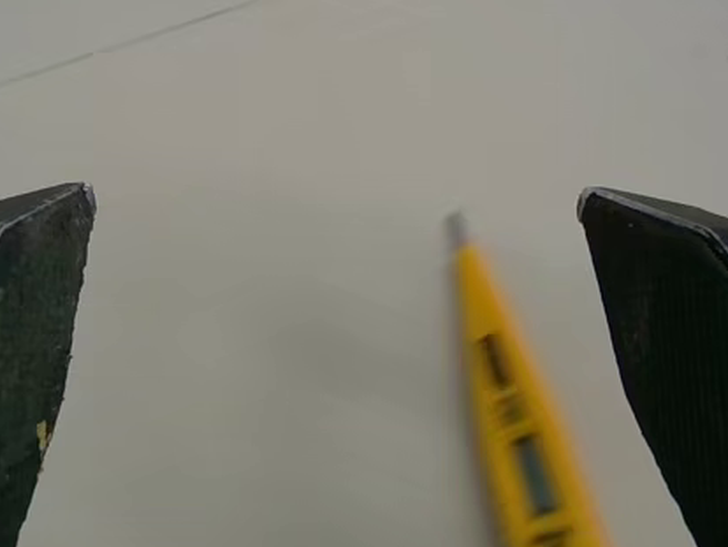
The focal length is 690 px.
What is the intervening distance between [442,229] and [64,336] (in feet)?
0.494

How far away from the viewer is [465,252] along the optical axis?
206 millimetres

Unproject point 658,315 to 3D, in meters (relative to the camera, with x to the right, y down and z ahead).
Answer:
(0.033, 0.005, 0.079)

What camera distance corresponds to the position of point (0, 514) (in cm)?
6.6

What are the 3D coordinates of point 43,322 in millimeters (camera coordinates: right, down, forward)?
(-36, 6, 76)

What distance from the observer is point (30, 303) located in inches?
2.87

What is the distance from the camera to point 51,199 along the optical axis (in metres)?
0.081

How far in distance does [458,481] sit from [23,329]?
120 millimetres

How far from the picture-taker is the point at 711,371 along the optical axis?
2.80 inches

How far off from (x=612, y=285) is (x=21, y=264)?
71 millimetres

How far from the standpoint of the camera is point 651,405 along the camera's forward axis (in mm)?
83

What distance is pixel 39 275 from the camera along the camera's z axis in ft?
0.247

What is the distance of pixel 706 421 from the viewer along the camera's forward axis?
0.237 ft

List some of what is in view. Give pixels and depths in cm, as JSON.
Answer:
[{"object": "yellow tester pen", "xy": [524, 461], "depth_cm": 16.3}]
